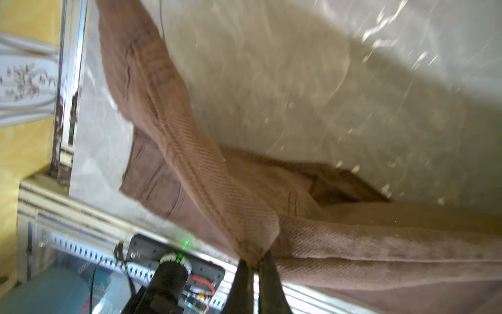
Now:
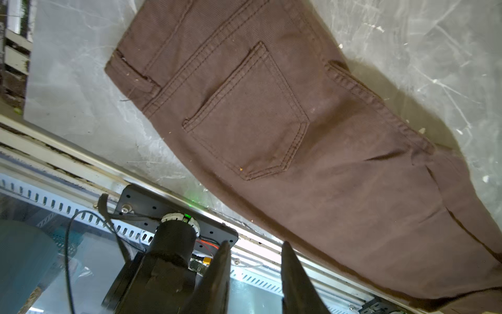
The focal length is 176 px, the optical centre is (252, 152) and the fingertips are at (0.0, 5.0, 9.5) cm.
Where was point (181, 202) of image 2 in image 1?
[175, 245]
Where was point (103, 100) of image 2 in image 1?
[115, 178]
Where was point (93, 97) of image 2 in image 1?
[109, 177]
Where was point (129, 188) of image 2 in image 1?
[135, 237]
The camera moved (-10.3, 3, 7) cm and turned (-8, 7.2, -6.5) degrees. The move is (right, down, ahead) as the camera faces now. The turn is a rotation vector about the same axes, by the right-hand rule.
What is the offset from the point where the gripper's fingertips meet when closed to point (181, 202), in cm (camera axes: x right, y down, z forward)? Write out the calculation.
In image 1: (175, 245)
Lens distortion: small
Without the rotation = (175, 245) rotated by (8, -7.2, 6.5) degrees = (144, 210)
Parallax in x = 144 - 181 = -37 px
Pixels from centre = 144 - 252 = -108 px
Depth = (focal length × move right - pixels from centre × move ahead) / parallax = (176 × (-10.3) - (-108) × 7) / (-37) = (-1812.8 - (-756)) / (-37) = -1056.8 / (-37) = 28.6 cm
Right of the camera ≈ -11.5 cm
Down from the camera ≈ 7.6 cm
Offset = (right, down, depth) - fingertips = (-11.5, 7.6, 28.6) - (0.0, 5.0, 9.5) = (-11.5, 2.6, 19.1) cm
If I closed now, would that point be between the fingertips? no
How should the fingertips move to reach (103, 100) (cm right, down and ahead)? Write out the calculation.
In image 1: (115, 178)
Lens distortion: small, but non-square pixels can throw off triangulation
Estimated depth ≈ 21.5 cm
Right of the camera ≈ -18.2 cm
Down from the camera ≈ -6.1 cm
Offset = (right, down, depth) - fingertips = (-18.2, -6.1, 21.5) - (0.0, 5.0, 9.5) = (-18.2, -11.1, 12.0) cm
If I closed now, would that point be between the fingertips? no
